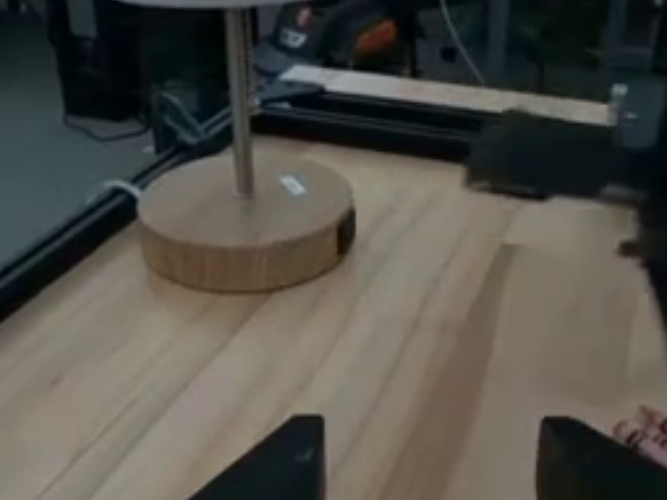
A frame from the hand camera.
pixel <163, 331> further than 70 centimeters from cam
no
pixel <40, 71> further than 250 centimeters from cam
yes
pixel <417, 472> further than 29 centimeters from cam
yes
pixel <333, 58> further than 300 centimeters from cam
no
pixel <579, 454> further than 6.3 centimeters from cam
yes
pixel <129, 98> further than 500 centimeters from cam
no
